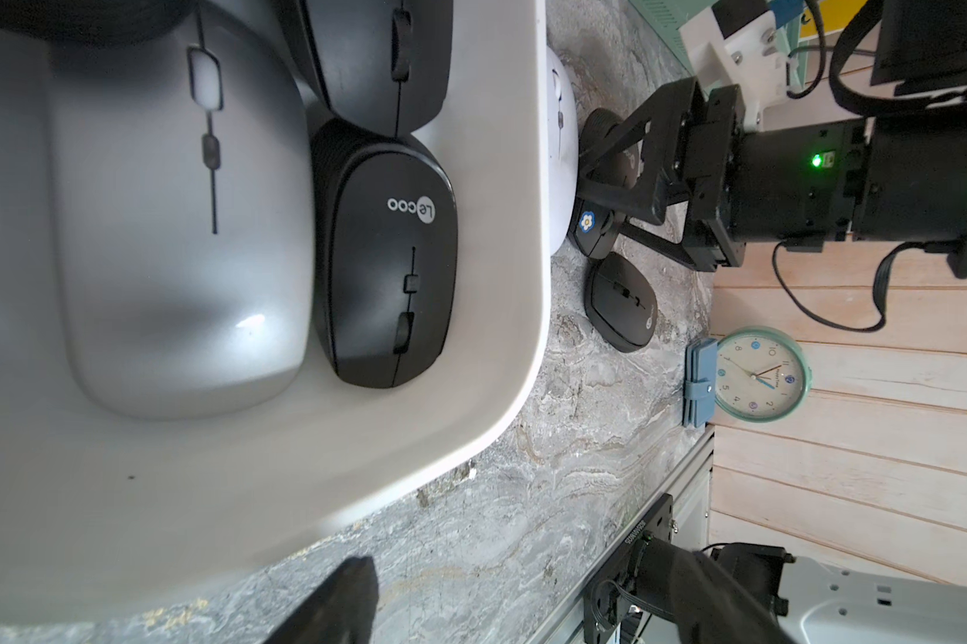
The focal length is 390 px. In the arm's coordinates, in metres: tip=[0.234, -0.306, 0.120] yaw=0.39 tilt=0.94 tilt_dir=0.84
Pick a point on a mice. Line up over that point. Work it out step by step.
Mice: at (367, 36)
Spot straight below the gripper: (324, 457)
Error right in the picture ≈ -0.002 m
Error up in the picture ≈ 0.132 m
Picture right, in the arm's axes = (cos(yaw), sin(yaw)) = (cos(0.39), sin(0.39)) = (0.925, 0.380)
Picture up, in the arm's axes = (-sin(yaw), cos(yaw)) = (-0.380, 0.925)
Move = error right × picture right + error up × picture up = -0.002 × (0.925, 0.380) + 0.132 × (-0.380, 0.925) = (-0.052, 0.121) m
New position = tip + move = (0.234, -0.306) + (-0.052, 0.121) = (0.182, -0.185) m
Distance to move = √((-0.052)² + 0.121²) = 0.132 m
Lined up already (within 0.02 m)? 0.132 ≥ 0.02, so no
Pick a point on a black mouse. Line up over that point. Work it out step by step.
Black mouse: at (618, 290)
Spot straight below the gripper: (324, 457)
Error right in the picture ≈ 0.211 m
Error up in the picture ≈ 0.064 m
Picture right, in the arm's axes = (cos(yaw), sin(yaw)) = (cos(0.39), sin(0.39)) = (0.925, 0.380)
Picture up, in the arm's axes = (-sin(yaw), cos(yaw)) = (-0.380, 0.925)
Move = error right × picture right + error up × picture up = 0.211 × (0.925, 0.380) + 0.064 × (-0.380, 0.925) = (0.171, 0.139) m
New position = tip + move = (0.234, -0.306) + (0.171, 0.139) = (0.405, -0.167) m
Distance to move = √(0.171² + 0.139²) = 0.220 m
Lined up already (within 0.02 m)? 0.220 ≥ 0.02, so no
